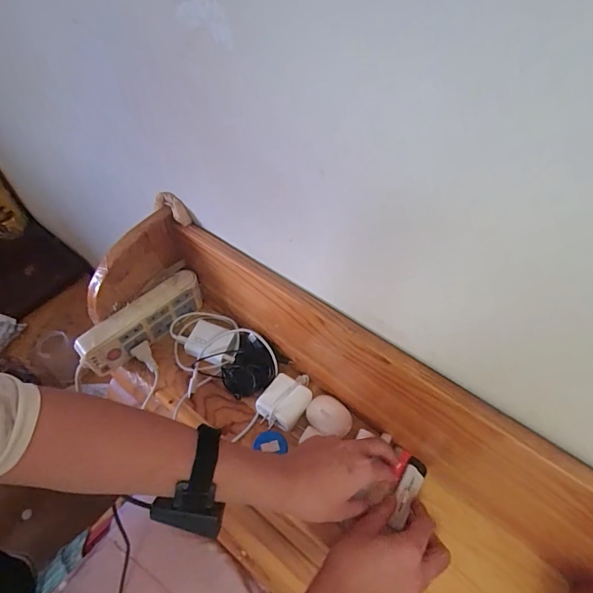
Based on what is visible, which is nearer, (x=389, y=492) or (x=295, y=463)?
(x=295, y=463)

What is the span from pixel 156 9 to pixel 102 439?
0.346m

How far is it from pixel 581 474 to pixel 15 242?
48.62 inches

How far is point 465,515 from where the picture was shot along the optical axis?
0.474 meters

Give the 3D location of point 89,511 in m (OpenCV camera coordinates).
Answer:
(-0.624, 0.649, 1.198)

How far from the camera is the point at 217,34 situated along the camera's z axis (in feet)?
0.974

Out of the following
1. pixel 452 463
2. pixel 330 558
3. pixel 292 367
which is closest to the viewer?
pixel 330 558

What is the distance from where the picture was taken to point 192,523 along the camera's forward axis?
0.394 metres

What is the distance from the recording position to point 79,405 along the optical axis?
342 mm

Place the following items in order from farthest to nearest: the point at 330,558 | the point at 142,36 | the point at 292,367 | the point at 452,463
the point at 292,367 → the point at 452,463 → the point at 330,558 → the point at 142,36

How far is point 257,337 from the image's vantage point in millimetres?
545

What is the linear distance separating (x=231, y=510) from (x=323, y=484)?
0.784 feet

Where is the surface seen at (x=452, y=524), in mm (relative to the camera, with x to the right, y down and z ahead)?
(183, 268, 467)

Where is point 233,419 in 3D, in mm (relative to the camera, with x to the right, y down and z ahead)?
(-82, 161, 520)

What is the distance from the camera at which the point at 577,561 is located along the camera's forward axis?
0.419 m

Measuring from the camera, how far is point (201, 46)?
320mm

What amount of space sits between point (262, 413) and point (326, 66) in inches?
15.46

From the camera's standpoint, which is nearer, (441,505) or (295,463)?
(295,463)

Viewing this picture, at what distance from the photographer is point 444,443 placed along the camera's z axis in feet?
1.443

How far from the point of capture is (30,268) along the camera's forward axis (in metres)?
1.017

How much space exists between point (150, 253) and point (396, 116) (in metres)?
0.328

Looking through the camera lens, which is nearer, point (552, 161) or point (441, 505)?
point (552, 161)

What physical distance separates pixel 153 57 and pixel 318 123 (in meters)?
0.173
